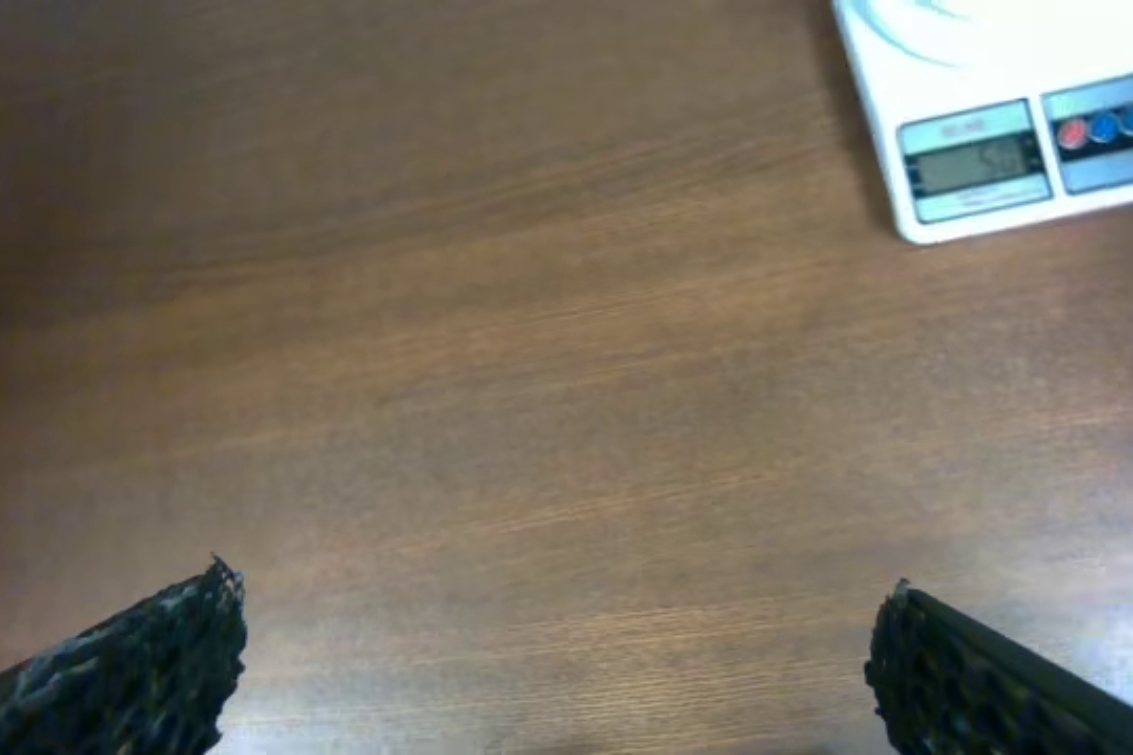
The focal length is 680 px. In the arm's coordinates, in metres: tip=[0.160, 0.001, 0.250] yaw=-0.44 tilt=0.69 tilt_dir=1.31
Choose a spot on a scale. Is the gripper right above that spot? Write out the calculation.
Scale: at (1037, 108)
Spot straight below the gripper: (641, 556)
Error right in the picture ≈ 0.205 m
Error up in the picture ≈ 0.226 m
Picture right, in the arm's axes = (cos(yaw), sin(yaw)) = (cos(-0.44), sin(-0.44)) = (0.905, -0.426)
Picture up, in the arm's axes = (-sin(yaw), cos(yaw)) = (0.426, 0.905)
Move = error right × picture right + error up × picture up = 0.205 × (0.905, -0.426) + 0.226 × (0.426, 0.905) = (0.282, 0.117) m
Target = tip + move = (0.160, 0.001) + (0.282, 0.117) = (0.442, 0.118) m
Distance to move = √(0.282² + 0.117²) = 0.305 m
Lined up (within 0.02 m)? 0.305 ≥ 0.02, so no
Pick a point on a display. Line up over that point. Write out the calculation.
Display: at (980, 164)
Spot straight below the gripper: (641, 556)
Error right in the picture ≈ 0.176 m
Error up in the picture ≈ 0.198 m
Picture right, in the arm's axes = (cos(yaw), sin(yaw)) = (cos(-0.44), sin(-0.44)) = (0.905, -0.426)
Picture up, in the arm's axes = (-sin(yaw), cos(yaw)) = (0.426, 0.905)
Move = error right × picture right + error up × picture up = 0.176 × (0.905, -0.426) + 0.198 × (0.426, 0.905) = (0.244, 0.104) m
Target = tip + move = (0.160, 0.001) + (0.244, 0.104) = (0.404, 0.105) m
Distance to move = √(0.244² + 0.104²) = 0.265 m
Lined up already (within 0.02 m)? 0.265 ≥ 0.02, so no
